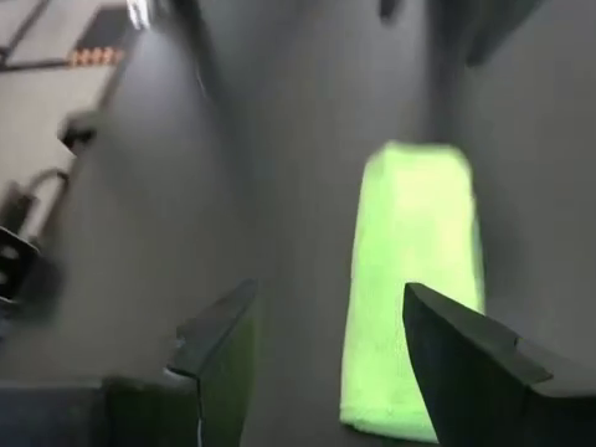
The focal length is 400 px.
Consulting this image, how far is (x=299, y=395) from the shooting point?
219 mm

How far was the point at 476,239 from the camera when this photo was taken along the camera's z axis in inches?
9.90

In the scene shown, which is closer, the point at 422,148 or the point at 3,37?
the point at 422,148

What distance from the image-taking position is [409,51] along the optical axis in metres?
0.363

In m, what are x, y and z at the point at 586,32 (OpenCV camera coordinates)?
(0.246, -0.162, 0.340)

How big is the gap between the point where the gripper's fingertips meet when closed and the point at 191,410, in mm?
61

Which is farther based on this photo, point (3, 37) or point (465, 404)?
point (3, 37)

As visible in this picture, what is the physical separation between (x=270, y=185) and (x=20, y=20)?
272.7 cm

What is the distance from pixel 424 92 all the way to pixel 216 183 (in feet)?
0.606

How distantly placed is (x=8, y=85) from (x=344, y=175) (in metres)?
2.320

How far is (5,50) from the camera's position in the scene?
83.82 inches

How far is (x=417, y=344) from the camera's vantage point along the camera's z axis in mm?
94

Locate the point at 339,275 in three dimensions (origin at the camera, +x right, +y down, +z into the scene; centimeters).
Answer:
(2.6, 3.3, 25.4)

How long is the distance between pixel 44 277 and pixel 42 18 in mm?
2654

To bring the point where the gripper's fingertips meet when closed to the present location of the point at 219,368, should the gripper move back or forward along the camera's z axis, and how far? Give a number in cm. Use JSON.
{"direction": "back", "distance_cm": 4.3}

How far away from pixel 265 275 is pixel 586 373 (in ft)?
0.695

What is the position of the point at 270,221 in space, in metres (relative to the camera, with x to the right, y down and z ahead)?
(-0.020, -0.001, 0.285)

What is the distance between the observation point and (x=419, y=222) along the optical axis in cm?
24.5

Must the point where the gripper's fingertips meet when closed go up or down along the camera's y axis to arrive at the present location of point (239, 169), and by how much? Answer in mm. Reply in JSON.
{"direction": "up", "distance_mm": 61}

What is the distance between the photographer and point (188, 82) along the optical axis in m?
0.390

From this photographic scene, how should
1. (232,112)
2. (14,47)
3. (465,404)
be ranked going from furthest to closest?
(14,47), (232,112), (465,404)

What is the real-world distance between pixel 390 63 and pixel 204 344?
346 mm

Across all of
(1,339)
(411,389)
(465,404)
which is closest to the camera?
(465,404)

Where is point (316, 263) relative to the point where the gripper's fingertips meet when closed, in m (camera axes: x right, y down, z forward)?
(0.001, 0.007, 0.152)

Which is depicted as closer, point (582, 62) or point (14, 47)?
point (582, 62)

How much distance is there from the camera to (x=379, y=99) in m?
0.334

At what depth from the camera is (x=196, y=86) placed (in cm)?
38.4
